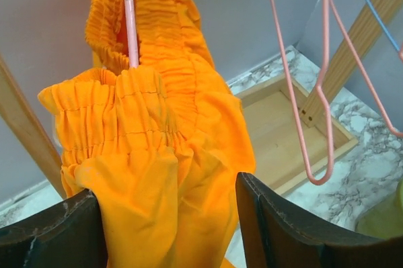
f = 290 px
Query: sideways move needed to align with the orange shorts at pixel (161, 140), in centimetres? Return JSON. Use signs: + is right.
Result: {"right_cm": -0.7}
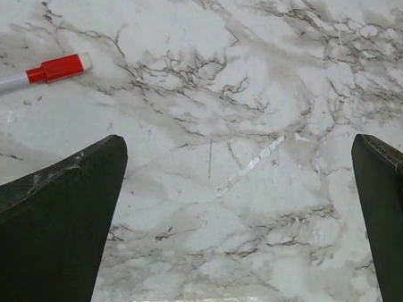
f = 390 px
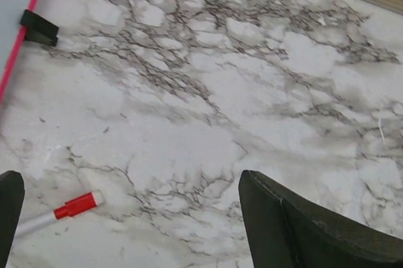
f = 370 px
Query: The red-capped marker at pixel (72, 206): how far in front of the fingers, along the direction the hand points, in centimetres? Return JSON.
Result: {"answer_cm": 6.4}
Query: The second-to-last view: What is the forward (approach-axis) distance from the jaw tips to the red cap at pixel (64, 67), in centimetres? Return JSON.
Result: {"answer_cm": 9.8}
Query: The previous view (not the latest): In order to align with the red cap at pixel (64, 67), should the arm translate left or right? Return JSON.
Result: {"answer": "left"}
